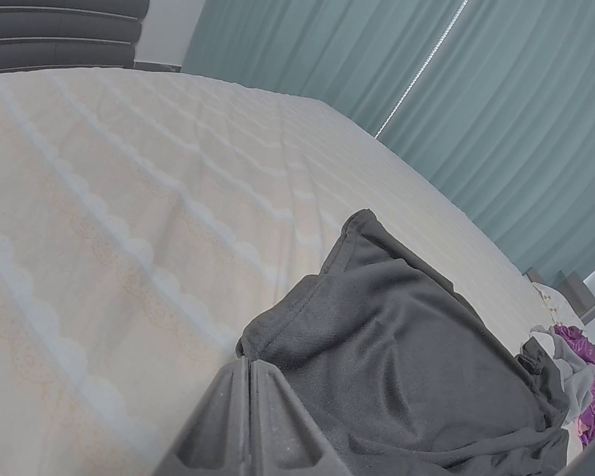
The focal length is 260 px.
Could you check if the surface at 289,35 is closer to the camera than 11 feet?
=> Yes
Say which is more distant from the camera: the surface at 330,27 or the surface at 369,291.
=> Farther: the surface at 330,27
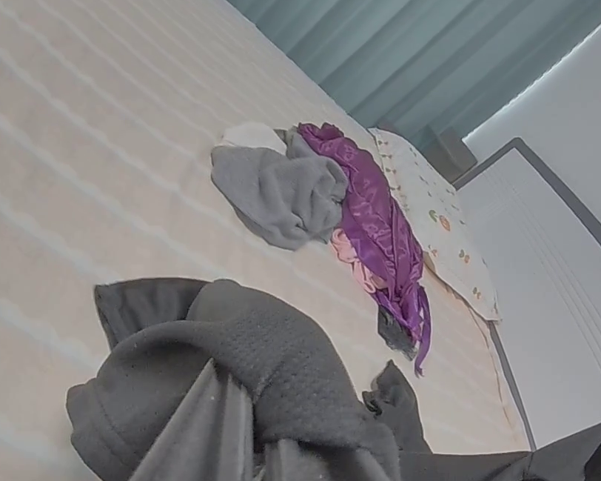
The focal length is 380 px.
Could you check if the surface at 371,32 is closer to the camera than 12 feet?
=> Yes
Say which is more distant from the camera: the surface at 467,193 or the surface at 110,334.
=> Farther: the surface at 467,193
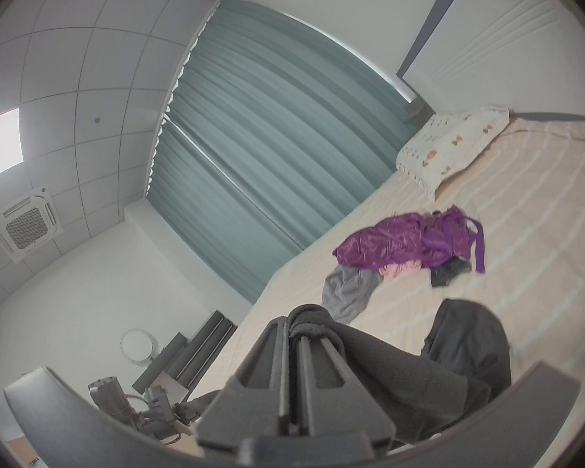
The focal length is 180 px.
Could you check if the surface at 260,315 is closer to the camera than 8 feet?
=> Yes
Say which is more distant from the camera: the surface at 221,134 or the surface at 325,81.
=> Farther: the surface at 221,134
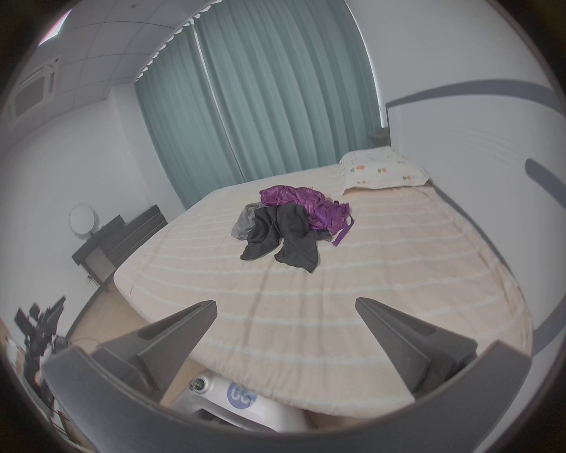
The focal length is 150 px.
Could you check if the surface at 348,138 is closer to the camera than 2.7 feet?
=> No
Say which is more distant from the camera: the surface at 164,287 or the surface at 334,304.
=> Farther: the surface at 164,287
